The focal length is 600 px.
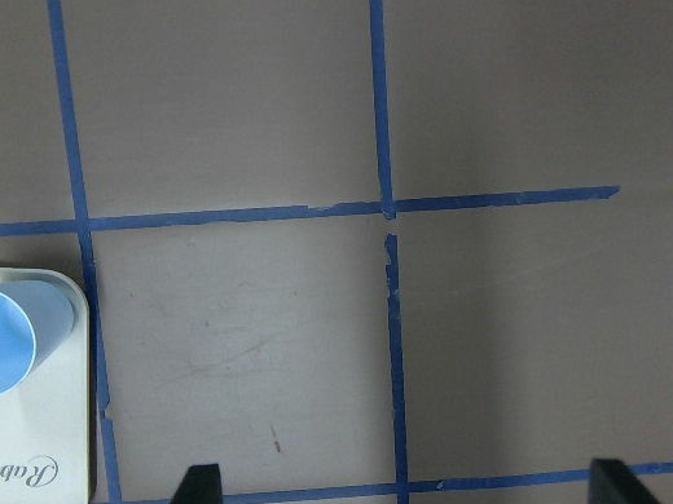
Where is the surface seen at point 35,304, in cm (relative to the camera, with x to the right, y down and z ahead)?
(-20.9, 3.7, 42.4)

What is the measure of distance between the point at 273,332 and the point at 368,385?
0.09 m

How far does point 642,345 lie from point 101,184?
45.5 centimetres

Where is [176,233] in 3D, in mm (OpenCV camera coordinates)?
(-126, -15, 478)

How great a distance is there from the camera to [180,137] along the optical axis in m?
0.47

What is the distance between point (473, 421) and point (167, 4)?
0.41 metres

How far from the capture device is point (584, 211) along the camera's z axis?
1.557 feet

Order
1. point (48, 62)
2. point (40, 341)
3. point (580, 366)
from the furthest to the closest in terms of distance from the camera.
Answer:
point (580, 366) → point (48, 62) → point (40, 341)

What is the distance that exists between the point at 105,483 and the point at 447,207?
14.34 inches

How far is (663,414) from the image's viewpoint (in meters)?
0.50

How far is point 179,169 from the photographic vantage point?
18.56 inches

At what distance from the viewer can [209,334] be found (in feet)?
1.60

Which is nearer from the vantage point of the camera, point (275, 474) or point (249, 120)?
point (249, 120)

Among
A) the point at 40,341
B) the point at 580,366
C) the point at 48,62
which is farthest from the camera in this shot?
the point at 580,366

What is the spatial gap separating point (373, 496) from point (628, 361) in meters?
0.24

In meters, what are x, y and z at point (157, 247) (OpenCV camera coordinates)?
(-0.141, -0.004, 0.479)

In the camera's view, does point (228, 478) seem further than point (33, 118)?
Yes

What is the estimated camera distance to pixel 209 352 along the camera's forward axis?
491mm

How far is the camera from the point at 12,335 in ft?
1.55

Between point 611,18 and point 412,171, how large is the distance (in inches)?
7.52

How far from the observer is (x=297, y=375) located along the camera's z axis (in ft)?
1.62

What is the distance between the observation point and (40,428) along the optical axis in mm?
497

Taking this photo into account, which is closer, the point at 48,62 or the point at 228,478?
the point at 48,62
